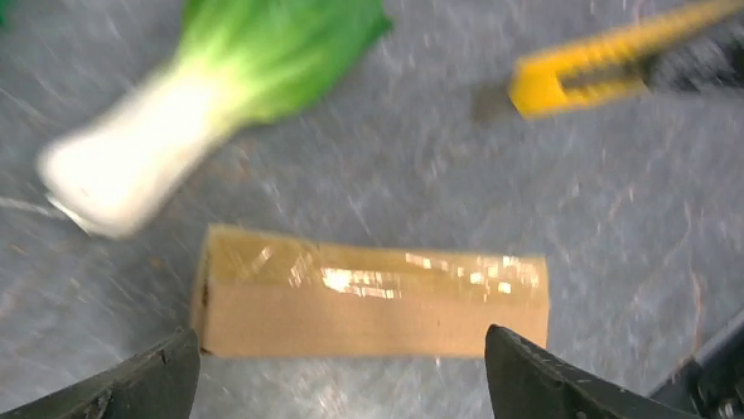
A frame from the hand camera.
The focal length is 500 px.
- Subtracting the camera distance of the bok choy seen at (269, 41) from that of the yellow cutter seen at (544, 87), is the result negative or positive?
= negative
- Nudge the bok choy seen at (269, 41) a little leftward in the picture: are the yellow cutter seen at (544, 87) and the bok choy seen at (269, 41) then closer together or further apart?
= further apart
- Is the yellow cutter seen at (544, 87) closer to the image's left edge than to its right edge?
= no
